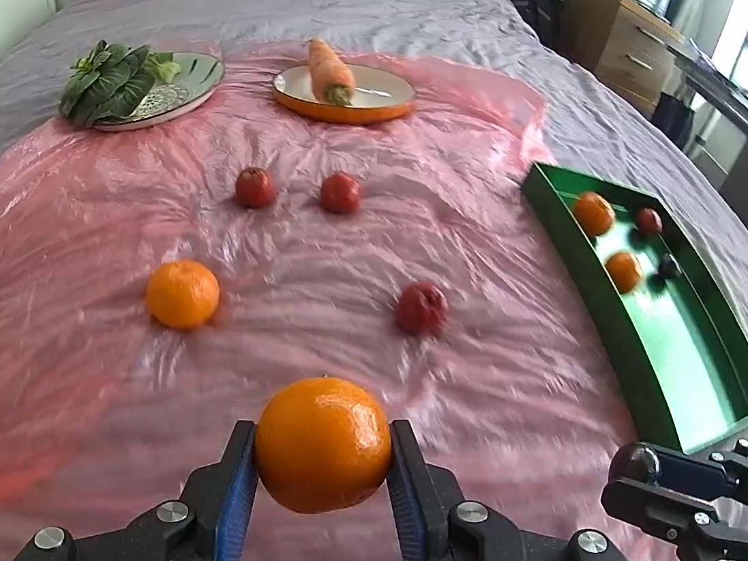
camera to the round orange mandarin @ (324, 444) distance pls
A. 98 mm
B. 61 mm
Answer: A
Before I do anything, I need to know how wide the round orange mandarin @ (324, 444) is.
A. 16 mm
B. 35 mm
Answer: B
